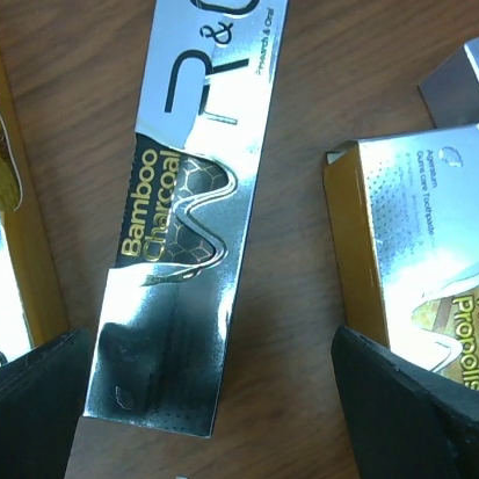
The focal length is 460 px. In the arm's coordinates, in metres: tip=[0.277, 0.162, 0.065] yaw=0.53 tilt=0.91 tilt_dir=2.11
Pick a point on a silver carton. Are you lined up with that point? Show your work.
Silver carton: pixel (207, 92)
Spot straight below the gripper: (210, 338)
Offset right in the image: about -0.001 m
Offset up in the image: about 0.085 m
Image right, in the arm's axes = (cos(yaw), sin(yaw)) = (cos(0.53), sin(0.53)) = (0.863, 0.506)
Image up, in the arm's axes = (-sin(yaw), cos(yaw)) = (-0.506, 0.863)
Move = offset right * image right + offset up * image up = -0.001 * (0.863, 0.506) + 0.085 * (-0.506, 0.863) = (-0.044, 0.073) m
Goal = tip + move = (0.277, 0.162) + (-0.044, 0.073) = (0.233, 0.235) m
Distance to move = sqrt((-0.044)^2 + 0.073^2) = 0.085 m
Lined up (within 0.02 m)? 0.085 >= 0.02, so no
